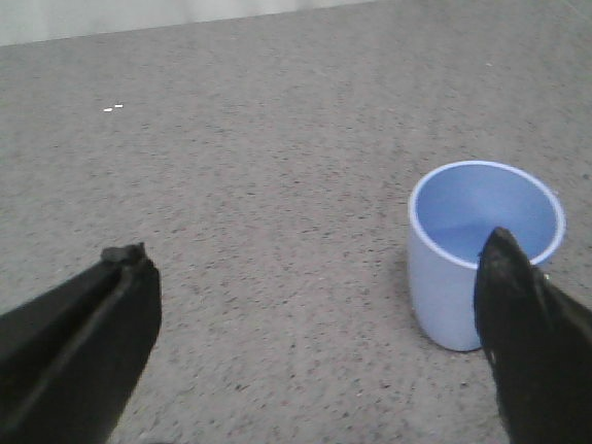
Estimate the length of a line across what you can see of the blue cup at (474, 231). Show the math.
Physical size: about 10.4 cm
Edges: (414, 308), (522, 171)
Size in the image = sqrt((522 - 414)^2 + (308 - 171)^2) = 174 px
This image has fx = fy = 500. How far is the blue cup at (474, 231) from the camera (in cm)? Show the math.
Distance = focal length * physical size / size in the image = 500 * 10.4 / 174 = 29.9 cm
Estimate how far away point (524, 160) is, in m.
0.451
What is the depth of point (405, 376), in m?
0.313
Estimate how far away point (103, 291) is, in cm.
8.4
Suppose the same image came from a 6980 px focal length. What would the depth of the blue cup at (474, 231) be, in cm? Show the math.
Distance = focal length * physical size / size in the image = 6980 * 10.4 / 174 = 417.2 cm
